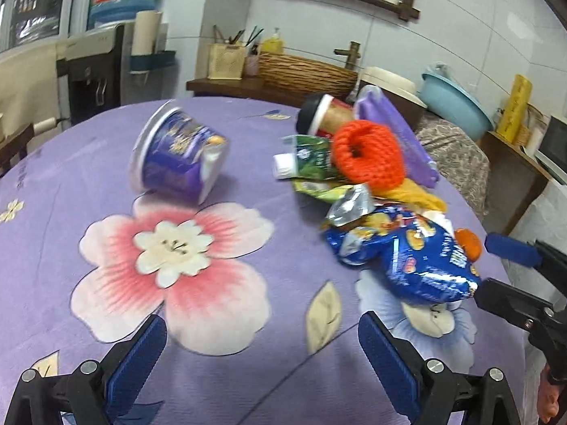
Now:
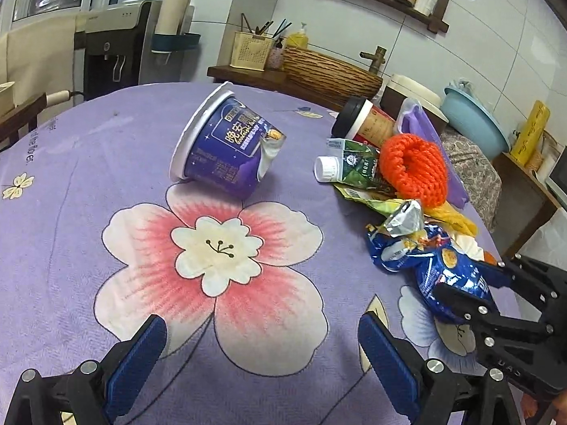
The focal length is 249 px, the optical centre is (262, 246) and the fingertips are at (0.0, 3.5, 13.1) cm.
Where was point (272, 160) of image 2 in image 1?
[216, 164]
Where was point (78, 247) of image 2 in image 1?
[59, 256]
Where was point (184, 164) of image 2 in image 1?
[141, 177]
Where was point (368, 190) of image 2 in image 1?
[327, 180]
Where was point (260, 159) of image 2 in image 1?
[201, 165]
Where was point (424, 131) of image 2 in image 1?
[381, 116]
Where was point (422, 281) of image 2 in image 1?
[389, 268]
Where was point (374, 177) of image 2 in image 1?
[330, 167]
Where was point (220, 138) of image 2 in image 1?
[165, 151]
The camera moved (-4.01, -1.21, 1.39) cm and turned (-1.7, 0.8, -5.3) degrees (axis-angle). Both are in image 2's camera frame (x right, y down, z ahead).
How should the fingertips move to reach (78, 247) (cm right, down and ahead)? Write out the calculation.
In image 1: (59, 256)
Lens distortion: too large to triangulate
Depth by eye: about 13.3 cm
Right of the camera: about -12.3 cm
Down from the camera: about 0.1 cm
Offset = (right, down, depth) - fingertips = (-12.3, 0.1, 13.3) - (0.0, 3.5, 13.1) = (-12.3, -3.4, 0.2) cm
Is that point where the fingertips would close? no
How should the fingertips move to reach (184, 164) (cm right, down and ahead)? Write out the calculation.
In image 1: (141, 177)
Lens distortion: too large to triangulate
Depth by eye: about 16.0 cm
Right of the camera: about -5.4 cm
Down from the camera: about -5.6 cm
Offset = (right, down, depth) - fingertips = (-5.4, -5.6, 16.0) - (0.0, 3.5, 13.1) = (-5.4, -9.1, 2.9) cm
Is that point where the fingertips would close? no
